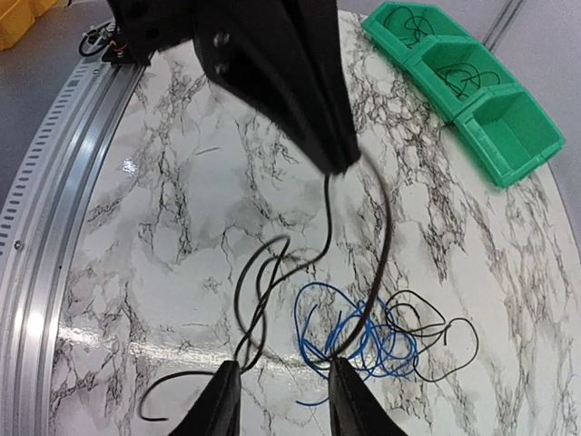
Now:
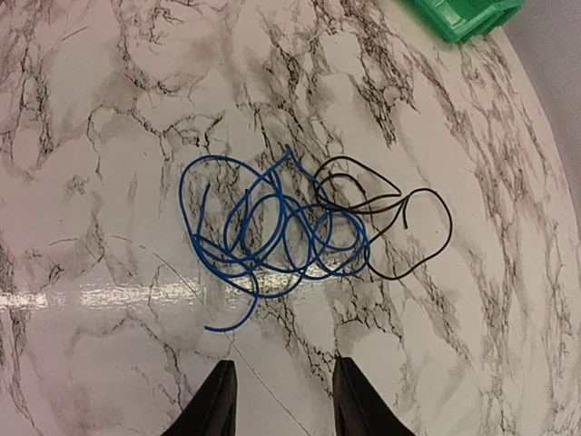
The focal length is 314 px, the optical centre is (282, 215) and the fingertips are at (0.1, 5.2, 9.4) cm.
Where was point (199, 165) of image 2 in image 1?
[308, 288]
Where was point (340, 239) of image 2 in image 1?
[398, 350]
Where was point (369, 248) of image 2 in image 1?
[418, 358]
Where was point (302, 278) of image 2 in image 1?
[369, 376]
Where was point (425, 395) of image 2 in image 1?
out of view
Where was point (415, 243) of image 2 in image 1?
[450, 356]
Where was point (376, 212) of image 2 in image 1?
[426, 335]
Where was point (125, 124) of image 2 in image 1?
[253, 246]
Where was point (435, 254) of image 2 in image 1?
[464, 365]
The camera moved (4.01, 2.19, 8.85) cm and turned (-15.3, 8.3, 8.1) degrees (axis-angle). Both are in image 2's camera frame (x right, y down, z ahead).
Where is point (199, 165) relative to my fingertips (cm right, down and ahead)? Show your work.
Same point in image 1: (308, 288)
Lens distortion: small
Corrected for the turn = (308, 288) rotated by (15.3, -8.3, -8.1) degrees = (266, 202)
Parallax in x = 266 - 199 = 67 px
Pixels from centre = 266 - 282 = -16 px
Depth = (focal length * move right - pixels from centre * move ahead) / parallax = (314 * 4.01 - (-16) * 8.85) / 67 = (1259.14 - (-141.6)) / 67 = 1400.74 / 67 = 20.9 cm
Right of the camera ~ -5.8 cm
Down from the camera ~ -3.4 cm
From the fingertips = (right, down, depth) - fingertips = (-5.8, -3.4, 20.9) - (0.1, 5.2, 9.4) = (-5.9, -8.6, 11.5) cm
Is that point where the fingertips would close? no
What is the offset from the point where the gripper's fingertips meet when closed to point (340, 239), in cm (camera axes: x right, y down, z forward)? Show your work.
Same point in image 1: (398, 350)
Lens distortion: too large to triangulate
Depth ~ 21.3 cm
Right of the camera = (x - centre x) * depth / focal length = (340 - 282) * 21.3 / 314 = 3.9 cm
Down from the camera = (y - centre y) * depth / focal length = (239 - 215) * 21.3 / 314 = 1.6 cm
From the fingertips = (right, down, depth) - fingertips = (3.9, 1.6, 21.3) - (0.1, 5.2, 9.4) = (3.8, -3.6, 11.9) cm
Is that point where the fingertips would close? no
